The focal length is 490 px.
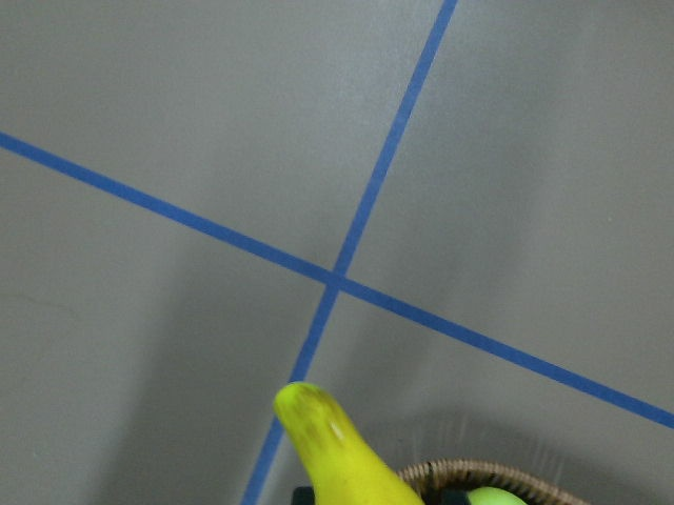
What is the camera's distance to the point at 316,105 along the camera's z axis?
36.8 centimetres

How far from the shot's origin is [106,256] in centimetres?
34.5

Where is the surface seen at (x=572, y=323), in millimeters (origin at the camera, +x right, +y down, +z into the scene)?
(172, 53, 355)

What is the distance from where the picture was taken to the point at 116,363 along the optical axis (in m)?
0.336

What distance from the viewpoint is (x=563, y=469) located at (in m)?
0.340

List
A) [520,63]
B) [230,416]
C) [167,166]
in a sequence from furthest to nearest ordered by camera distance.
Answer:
1. [520,63]
2. [167,166]
3. [230,416]

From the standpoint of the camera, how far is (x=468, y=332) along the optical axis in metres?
0.350

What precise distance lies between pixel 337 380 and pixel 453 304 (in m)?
0.099

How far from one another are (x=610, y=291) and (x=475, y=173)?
0.133 m

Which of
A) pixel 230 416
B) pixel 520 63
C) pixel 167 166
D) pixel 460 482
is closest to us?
pixel 460 482

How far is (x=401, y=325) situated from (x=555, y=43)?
0.836 feet

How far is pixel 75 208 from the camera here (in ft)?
1.145

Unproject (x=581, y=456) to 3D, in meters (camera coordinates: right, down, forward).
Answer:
(0.173, 0.145, 0.342)

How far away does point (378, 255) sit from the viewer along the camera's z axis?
0.355 metres

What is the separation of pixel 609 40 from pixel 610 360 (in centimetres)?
25.1

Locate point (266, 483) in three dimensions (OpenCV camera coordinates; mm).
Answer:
(-48, 158, 330)

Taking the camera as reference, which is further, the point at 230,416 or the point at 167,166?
the point at 167,166

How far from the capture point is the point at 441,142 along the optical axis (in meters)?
0.369

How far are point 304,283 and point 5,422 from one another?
0.223m

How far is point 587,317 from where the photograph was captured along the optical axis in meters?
0.356

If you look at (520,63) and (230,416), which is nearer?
(230,416)

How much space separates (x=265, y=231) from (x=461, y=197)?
0.148 m
